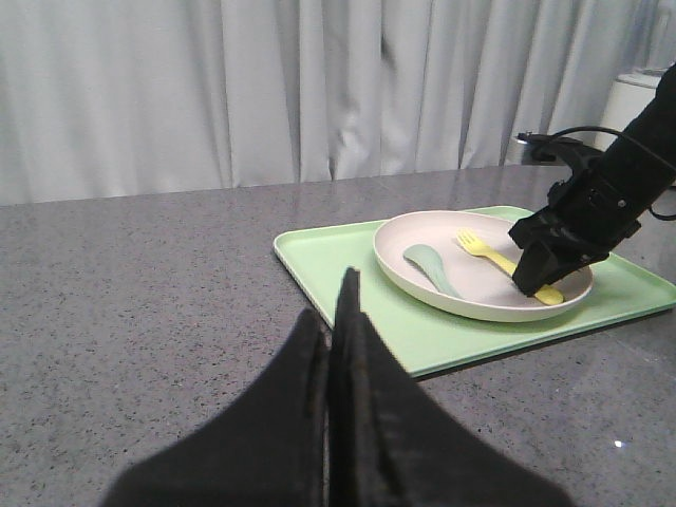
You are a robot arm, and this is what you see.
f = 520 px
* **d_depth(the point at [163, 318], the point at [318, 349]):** 35.2 cm
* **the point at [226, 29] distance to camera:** 67.8 cm
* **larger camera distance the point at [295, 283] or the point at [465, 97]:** the point at [465, 97]
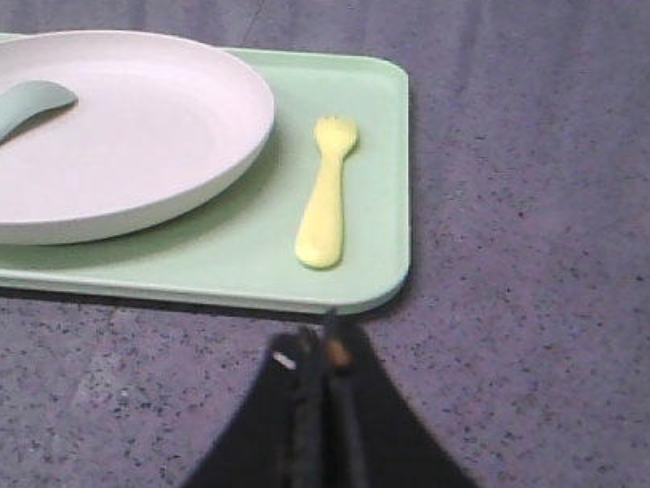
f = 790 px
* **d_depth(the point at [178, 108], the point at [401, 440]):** 40.3 cm
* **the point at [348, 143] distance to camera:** 45.9 cm
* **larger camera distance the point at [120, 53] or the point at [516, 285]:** the point at [120, 53]
